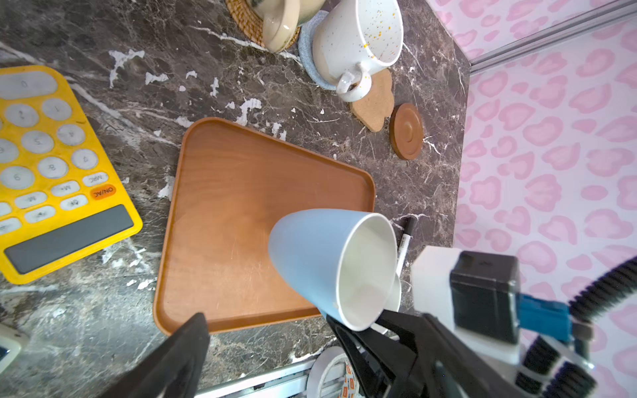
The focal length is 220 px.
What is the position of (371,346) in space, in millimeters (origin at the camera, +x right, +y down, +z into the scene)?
(45, 101, 164)

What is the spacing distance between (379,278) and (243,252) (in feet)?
0.53

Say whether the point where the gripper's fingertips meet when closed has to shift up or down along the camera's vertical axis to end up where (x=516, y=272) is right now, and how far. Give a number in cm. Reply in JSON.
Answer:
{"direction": "up", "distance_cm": 1.8}

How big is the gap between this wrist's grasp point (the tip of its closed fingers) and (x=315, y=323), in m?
0.29

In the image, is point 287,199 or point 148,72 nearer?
point 148,72

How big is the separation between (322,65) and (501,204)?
0.63 metres

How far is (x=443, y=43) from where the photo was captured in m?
0.56

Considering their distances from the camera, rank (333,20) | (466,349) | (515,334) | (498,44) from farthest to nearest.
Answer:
(498,44)
(333,20)
(515,334)
(466,349)

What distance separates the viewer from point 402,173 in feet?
1.56

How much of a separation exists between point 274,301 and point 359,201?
206 mm

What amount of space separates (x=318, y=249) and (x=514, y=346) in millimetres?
112

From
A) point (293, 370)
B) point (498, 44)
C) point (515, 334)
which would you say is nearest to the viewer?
point (515, 334)

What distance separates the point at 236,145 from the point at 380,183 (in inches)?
11.04

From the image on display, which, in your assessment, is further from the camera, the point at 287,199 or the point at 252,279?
the point at 287,199

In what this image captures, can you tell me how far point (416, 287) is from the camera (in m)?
0.13

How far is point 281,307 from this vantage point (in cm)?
30.9

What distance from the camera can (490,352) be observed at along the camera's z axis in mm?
108

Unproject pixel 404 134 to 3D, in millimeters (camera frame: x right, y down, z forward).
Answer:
(196, -125, 462)

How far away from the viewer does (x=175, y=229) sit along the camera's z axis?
0.23 meters

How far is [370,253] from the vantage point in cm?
21.2

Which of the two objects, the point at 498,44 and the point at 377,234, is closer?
the point at 377,234

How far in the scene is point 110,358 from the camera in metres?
0.21

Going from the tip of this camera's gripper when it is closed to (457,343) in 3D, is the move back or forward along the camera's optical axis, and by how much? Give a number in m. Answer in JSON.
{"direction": "back", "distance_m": 0.021}

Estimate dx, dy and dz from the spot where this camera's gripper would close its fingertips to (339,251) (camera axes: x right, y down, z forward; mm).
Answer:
(20, -18, 55)

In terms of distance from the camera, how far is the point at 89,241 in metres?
0.18

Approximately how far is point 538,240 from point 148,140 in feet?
2.67

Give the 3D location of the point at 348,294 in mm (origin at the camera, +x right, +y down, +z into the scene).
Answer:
(35, 82, 203)
